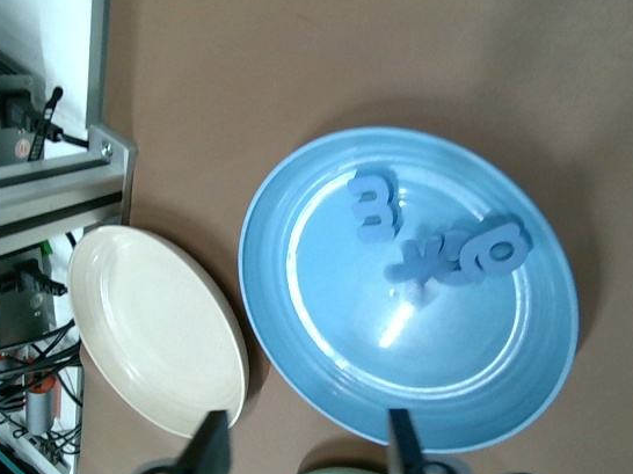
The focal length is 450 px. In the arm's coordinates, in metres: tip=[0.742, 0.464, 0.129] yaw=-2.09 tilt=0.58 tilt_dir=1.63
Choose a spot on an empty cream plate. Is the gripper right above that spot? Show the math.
Empty cream plate: pixel (155, 326)
Where the gripper would land: (418, 289)
Offset right in the image: about -0.235 m
Offset up in the image: about -0.087 m
Image right, in the arm's axes = (cos(yaw), sin(yaw)) = (cos(-2.09), sin(-2.09)) = (-0.496, -0.868)
Image up, in the arm's axes = (-sin(yaw), cos(yaw)) = (0.868, -0.496)
Move = offset right * image right + offset up * image up = -0.235 * (-0.496, -0.868) + (-0.087) * (0.868, -0.496) = (0.041, 0.247) m
Goal = tip + move = (0.742, 0.464) + (0.041, 0.247) = (0.783, 0.711) m
Distance to move = sqrt(0.041^2 + 0.247^2) = 0.250 m
Lined up (within 0.02 m)? 0.250 >= 0.02, so no
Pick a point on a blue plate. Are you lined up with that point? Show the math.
Blue plate: pixel (463, 356)
Where the gripper would land: (418, 289)
Offset right in the image: about 0.029 m
Offset up in the image: about -0.037 m
Image right, in the arm's axes = (cos(yaw), sin(yaw)) = (cos(-2.09), sin(-2.09)) = (-0.496, -0.868)
Image up, in the arm's axes = (-sin(yaw), cos(yaw)) = (0.868, -0.496)
Move = offset right * image right + offset up * image up = 0.029 * (-0.496, -0.868) + (-0.037) * (0.868, -0.496) = (-0.046, -0.007) m
Goal = tip + move = (0.742, 0.464) + (-0.046, -0.007) = (0.696, 0.457) m
Distance to move = sqrt((-0.046)^2 + (-0.007)^2) = 0.047 m
Lined up (within 0.02 m)? 0.047 >= 0.02, so no
